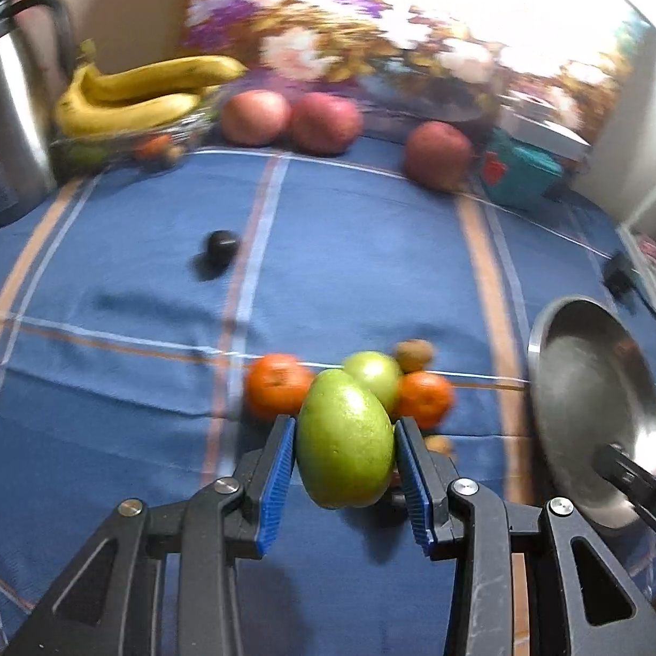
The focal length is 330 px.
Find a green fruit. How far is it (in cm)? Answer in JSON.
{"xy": [346, 434], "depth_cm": 9.8}
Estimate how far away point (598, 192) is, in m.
0.463
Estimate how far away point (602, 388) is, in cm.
26.4
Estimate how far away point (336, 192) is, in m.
0.293
